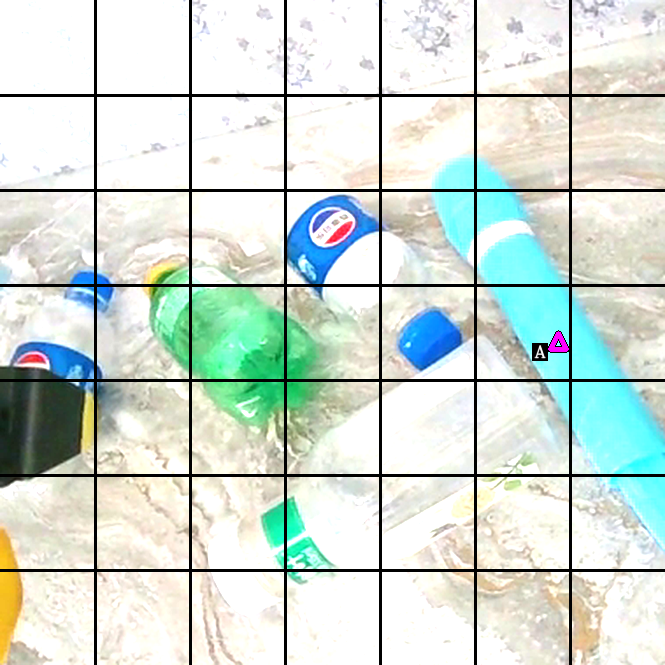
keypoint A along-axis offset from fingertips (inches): 8.3
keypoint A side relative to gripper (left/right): right
